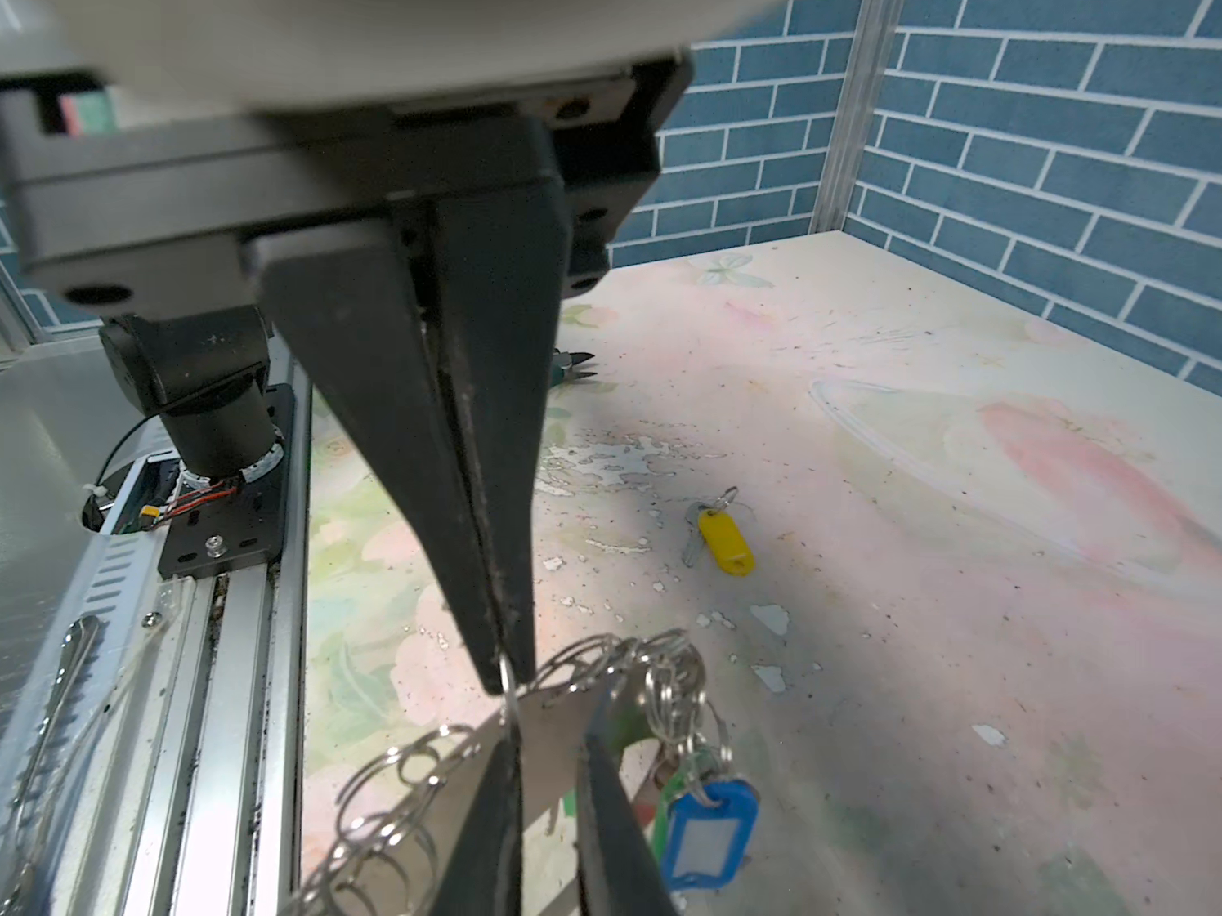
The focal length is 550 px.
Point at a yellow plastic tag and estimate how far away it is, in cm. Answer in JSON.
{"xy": [720, 533], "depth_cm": 34.6}
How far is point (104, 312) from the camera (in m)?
0.067
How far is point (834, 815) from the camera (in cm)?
23.1
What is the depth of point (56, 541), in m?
0.368
